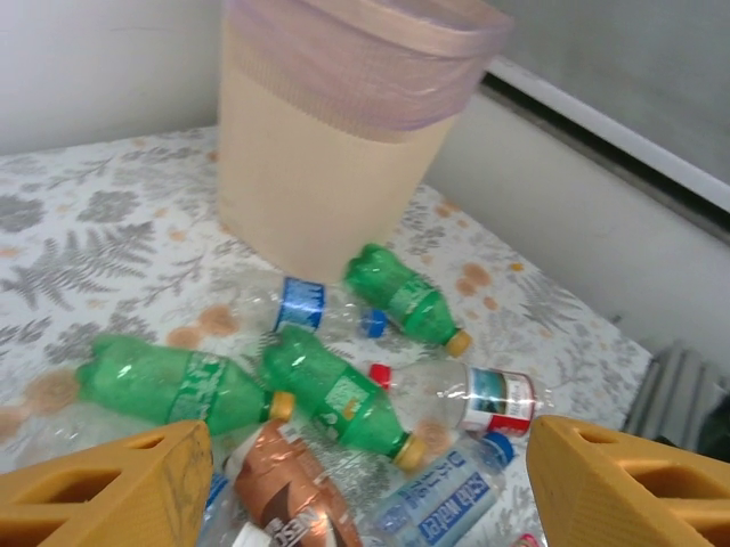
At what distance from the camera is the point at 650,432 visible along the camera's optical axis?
0.53 m

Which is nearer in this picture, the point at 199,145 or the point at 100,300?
the point at 100,300

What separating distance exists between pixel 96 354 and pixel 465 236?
1.764 feet

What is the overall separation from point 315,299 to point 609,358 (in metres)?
0.43

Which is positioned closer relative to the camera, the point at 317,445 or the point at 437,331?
the point at 317,445

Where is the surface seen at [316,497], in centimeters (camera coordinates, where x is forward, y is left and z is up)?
(30.4, 3.0, -15.2)

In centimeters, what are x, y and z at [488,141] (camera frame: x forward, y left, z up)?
(83.3, -23.9, 24.5)

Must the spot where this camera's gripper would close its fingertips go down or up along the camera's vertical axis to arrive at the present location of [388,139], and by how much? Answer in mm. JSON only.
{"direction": "up", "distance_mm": 153}

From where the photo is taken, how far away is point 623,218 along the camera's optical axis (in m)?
0.73

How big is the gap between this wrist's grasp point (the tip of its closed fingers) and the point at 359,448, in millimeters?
302

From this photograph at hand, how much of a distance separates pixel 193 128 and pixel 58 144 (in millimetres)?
180

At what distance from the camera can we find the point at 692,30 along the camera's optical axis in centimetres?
57.8

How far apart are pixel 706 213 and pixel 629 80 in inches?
8.89

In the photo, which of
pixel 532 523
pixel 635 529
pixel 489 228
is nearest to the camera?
pixel 635 529

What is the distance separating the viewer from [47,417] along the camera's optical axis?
1.109 ft

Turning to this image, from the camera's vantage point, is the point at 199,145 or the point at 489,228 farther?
the point at 489,228

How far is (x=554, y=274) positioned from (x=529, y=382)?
1.559ft

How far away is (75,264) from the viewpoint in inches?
17.46

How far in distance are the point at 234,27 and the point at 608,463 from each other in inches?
17.36

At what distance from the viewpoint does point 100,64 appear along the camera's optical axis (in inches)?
22.63

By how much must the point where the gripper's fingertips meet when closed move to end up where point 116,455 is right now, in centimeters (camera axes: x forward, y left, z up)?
(-1.8, 4.3, 0.4)

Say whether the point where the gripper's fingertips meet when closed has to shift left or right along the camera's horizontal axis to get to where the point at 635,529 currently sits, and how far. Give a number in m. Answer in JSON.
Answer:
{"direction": "right", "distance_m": 0.034}

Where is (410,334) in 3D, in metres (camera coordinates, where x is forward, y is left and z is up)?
(0.497, -0.055, -0.067)

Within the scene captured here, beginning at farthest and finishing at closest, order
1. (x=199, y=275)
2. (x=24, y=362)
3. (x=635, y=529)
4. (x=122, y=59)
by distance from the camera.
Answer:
(x=122, y=59) > (x=199, y=275) > (x=24, y=362) > (x=635, y=529)

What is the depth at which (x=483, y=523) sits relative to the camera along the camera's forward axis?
15.20 inches

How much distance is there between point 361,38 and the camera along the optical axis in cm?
33.6

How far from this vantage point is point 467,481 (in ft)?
1.14
